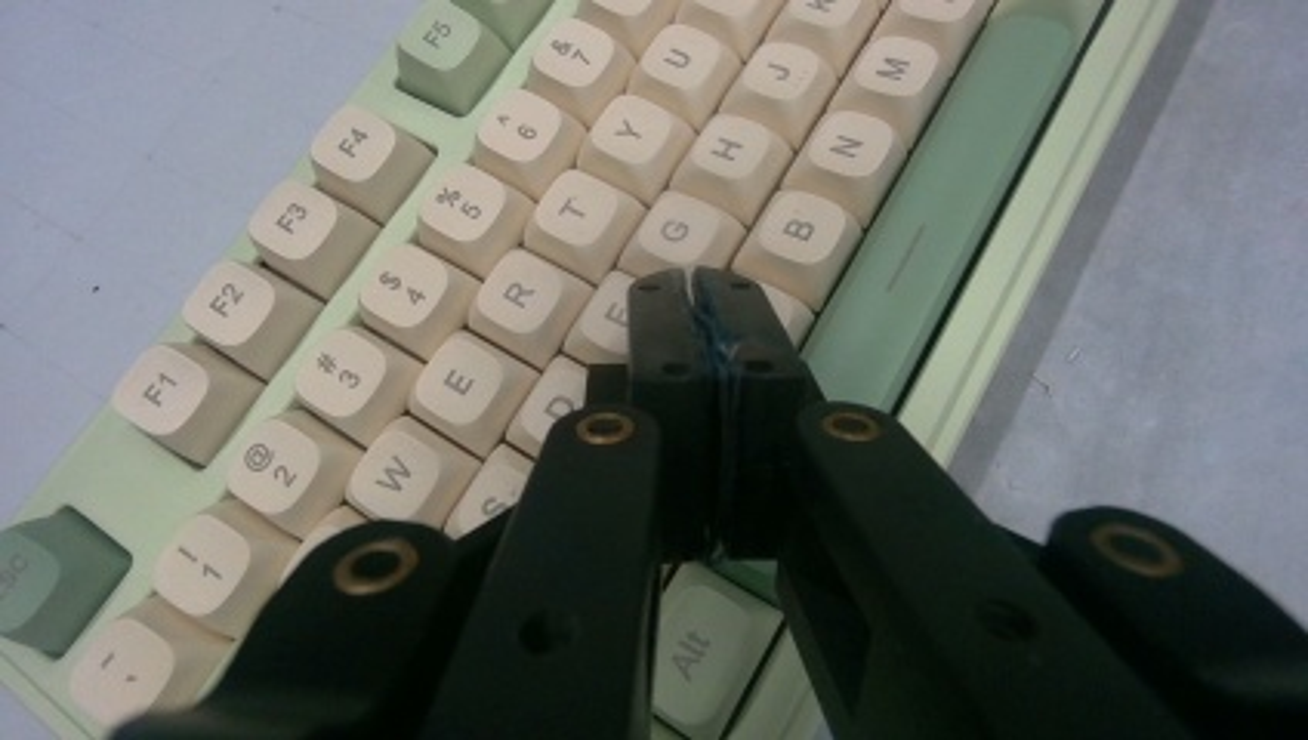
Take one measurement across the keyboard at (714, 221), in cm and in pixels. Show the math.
Real size ≈ 21.0 cm
Edges: (91, 425), (1135, 84)
Size in the image = √((1135 - 91)² + (425 - 84)²) = 1098 px
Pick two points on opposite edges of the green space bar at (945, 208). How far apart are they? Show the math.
Real size ≈ 1.7 cm
Edges: (899, 184), (986, 230)
Size in the image = √((986 - 899)² + (230 - 184)²) = 98 px
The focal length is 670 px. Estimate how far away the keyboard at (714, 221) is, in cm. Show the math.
Depth = focal length · real size / size in the image = 670 · 21.0 / 1098 = 12.8 cm
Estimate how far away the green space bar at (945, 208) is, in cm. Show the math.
Depth = focal length · real size / size in the image = 670 · 1.7 / 98 = 11.6 cm
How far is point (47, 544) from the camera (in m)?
0.11
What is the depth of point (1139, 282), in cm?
13.2
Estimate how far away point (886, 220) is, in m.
0.12
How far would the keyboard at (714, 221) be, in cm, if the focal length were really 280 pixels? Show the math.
Depth = focal length · real size / size in the image = 280 · 21.0 / 1098 = 5.4 cm
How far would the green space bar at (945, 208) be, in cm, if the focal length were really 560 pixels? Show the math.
Depth = focal length · real size / size in the image = 560 · 1.7 / 98 = 9.7 cm
